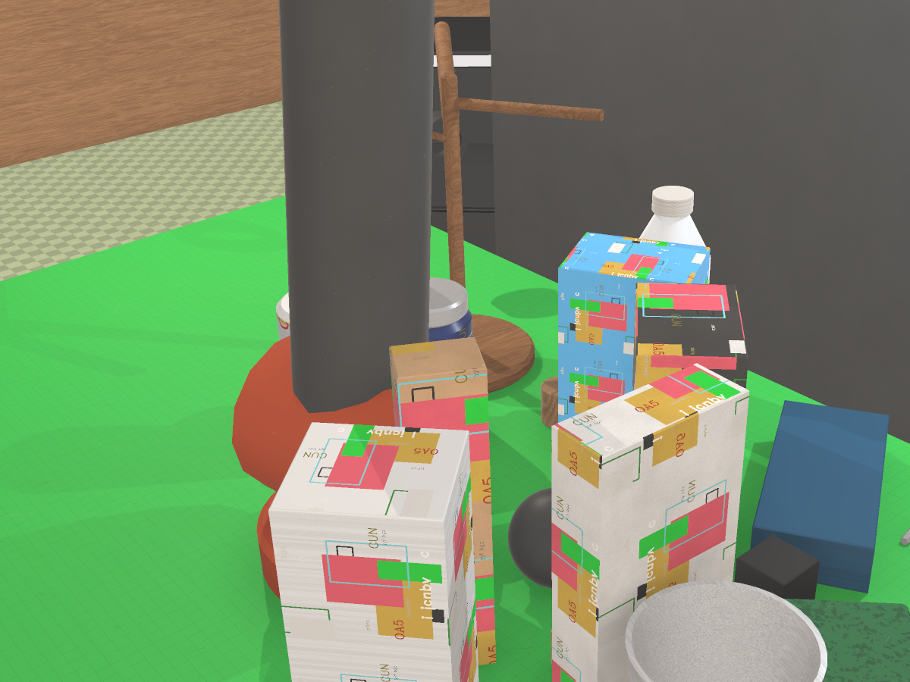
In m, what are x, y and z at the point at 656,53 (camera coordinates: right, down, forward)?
(0.215, -0.307, 1.285)

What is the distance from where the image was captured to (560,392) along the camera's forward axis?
0.850m

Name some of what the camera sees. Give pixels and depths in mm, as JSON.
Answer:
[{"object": "cube", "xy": [779, 569], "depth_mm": 704}]

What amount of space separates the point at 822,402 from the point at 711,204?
0.240 m

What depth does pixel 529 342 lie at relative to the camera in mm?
1005

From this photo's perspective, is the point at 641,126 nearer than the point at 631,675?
No

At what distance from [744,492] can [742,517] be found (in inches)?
1.15

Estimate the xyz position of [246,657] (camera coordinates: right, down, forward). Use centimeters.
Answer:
(-12.2, 18.5, 70.6)

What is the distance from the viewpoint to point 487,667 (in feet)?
2.267

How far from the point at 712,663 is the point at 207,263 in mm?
748

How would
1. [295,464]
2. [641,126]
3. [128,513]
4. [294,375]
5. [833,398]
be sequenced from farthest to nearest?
[641,126] → [833,398] → [128,513] → [294,375] → [295,464]

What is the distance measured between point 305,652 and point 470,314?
377 millimetres

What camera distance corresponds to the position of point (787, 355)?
1.278 metres

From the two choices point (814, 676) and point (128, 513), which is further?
point (128, 513)

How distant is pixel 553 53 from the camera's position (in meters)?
1.411

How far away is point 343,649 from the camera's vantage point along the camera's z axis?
0.541 m

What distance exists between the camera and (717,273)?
1.320 m

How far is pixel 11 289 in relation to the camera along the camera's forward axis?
117.1cm
